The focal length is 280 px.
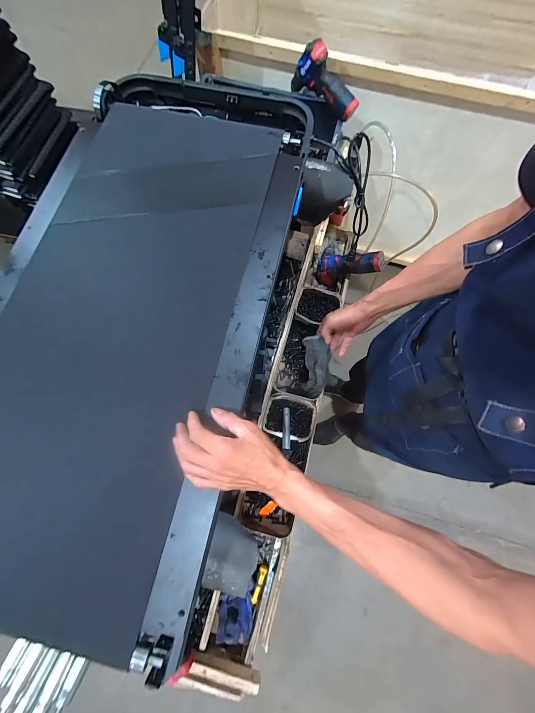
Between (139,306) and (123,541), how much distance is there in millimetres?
516

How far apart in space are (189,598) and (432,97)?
4.333ft

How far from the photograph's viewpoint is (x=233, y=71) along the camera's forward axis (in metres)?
0.886

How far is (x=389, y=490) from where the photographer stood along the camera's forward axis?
1.225 metres

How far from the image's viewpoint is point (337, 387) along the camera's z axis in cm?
129.3

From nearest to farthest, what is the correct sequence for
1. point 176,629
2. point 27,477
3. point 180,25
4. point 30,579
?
1. point 176,629
2. point 30,579
3. point 27,477
4. point 180,25

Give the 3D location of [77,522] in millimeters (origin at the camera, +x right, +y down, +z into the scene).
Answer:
(-386, 336, 558)

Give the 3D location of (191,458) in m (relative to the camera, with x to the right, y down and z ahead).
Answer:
(-0.103, 0.138, 0.372)

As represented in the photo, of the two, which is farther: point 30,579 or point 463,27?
point 463,27

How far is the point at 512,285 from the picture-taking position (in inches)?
9.73

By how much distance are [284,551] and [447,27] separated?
6.180 feet

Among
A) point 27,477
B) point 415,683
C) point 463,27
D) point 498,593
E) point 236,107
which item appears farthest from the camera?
point 415,683

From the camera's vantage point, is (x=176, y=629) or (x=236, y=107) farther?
(x=236, y=107)

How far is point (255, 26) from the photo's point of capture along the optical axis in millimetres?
1154

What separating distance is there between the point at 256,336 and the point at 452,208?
108.3 cm

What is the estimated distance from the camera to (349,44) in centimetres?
114.2

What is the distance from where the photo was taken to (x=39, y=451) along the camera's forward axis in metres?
0.611

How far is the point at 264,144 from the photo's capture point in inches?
23.16

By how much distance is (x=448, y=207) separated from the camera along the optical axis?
1062 mm

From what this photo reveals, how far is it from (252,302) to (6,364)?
1.895 ft

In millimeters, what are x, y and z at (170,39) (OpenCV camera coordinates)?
(-264, -864, 752)

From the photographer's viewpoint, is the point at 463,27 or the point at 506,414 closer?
the point at 506,414

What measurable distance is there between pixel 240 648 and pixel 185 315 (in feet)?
2.643
